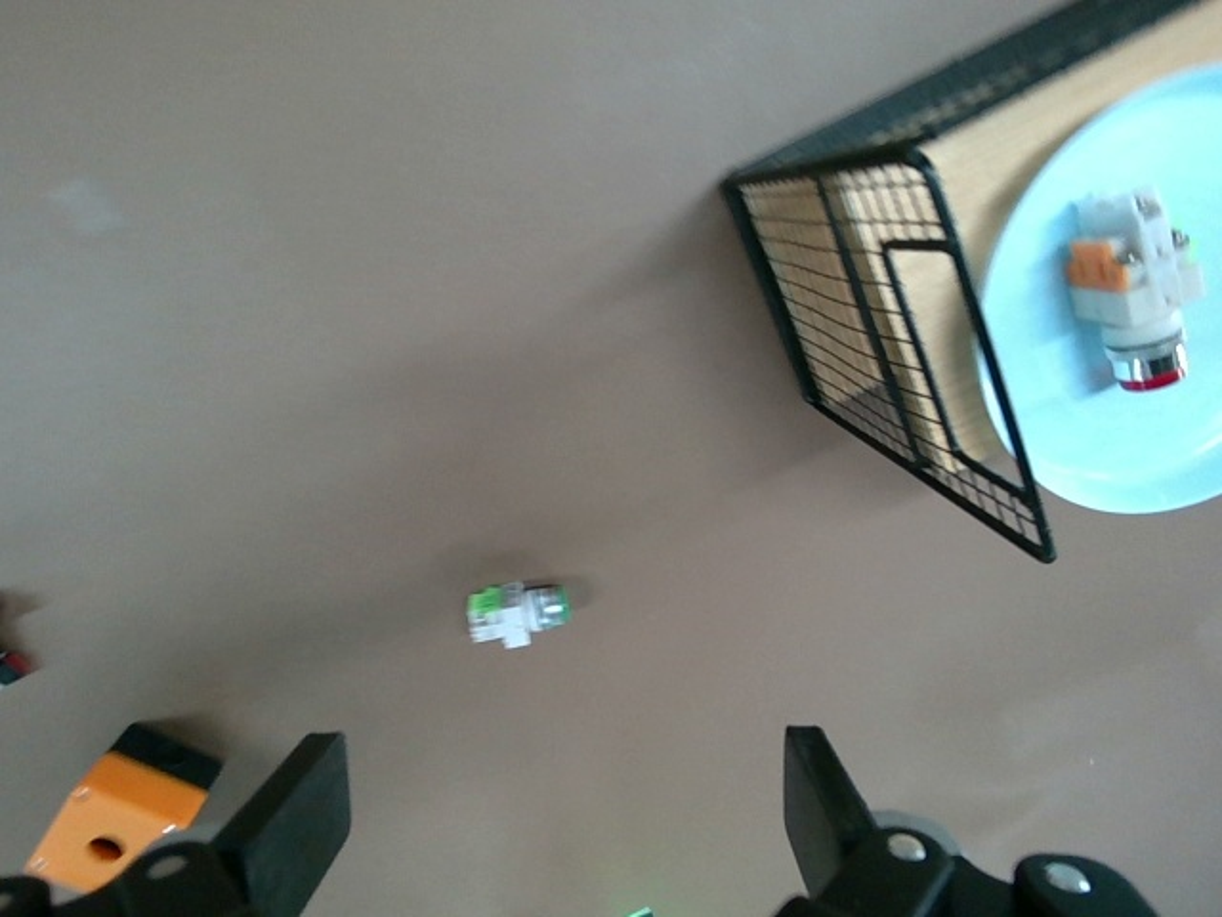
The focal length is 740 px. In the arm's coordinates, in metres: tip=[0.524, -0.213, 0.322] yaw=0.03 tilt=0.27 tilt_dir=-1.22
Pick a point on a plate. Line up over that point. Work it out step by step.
Plate: pixel (1089, 451)
Going straight down, the gripper lands at: (554, 392)
Error right in the image ≈ 0.245 m
Error up in the image ≈ 0.002 m
Image right, in the arm's axes = (cos(yaw), sin(yaw)) = (cos(0.03), sin(0.03)) = (1.000, 0.030)
Image up, in the arm's axes = (-sin(yaw), cos(yaw)) = (-0.030, 1.000)
Move = error right * image right + error up * image up = 0.245 * (1.000, 0.030) + 0.002 * (-0.030, 1.000) = (0.245, 0.009) m
New position = tip + move = (0.524, -0.213) + (0.245, 0.009) = (0.769, -0.204) m
Length of the move = sqrt(0.245^2 + 0.009^2) = 0.245 m
Lined up to begin with (within 0.02 m)? 0.245 >= 0.02, so no
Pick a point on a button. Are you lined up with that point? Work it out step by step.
Button: pixel (1131, 297)
Going straight down, the gripper lands at: (554, 392)
Error right in the image ≈ 0.226 m
Error up in the image ≈ 0.076 m
Image right, in the arm's axes = (cos(yaw), sin(yaw)) = (cos(0.03), sin(0.03)) = (1.000, 0.030)
Image up, in the arm's axes = (-sin(yaw), cos(yaw)) = (-0.030, 1.000)
Move = error right * image right + error up * image up = 0.226 * (1.000, 0.030) + 0.076 * (-0.030, 1.000) = (0.224, 0.083) m
New position = tip + move = (0.524, -0.213) + (0.224, 0.083) = (0.748, -0.130) m
Length of the move = sqrt(0.224^2 + 0.083^2) = 0.239 m
Lined up (within 0.02 m)? 0.239 >= 0.02, so no
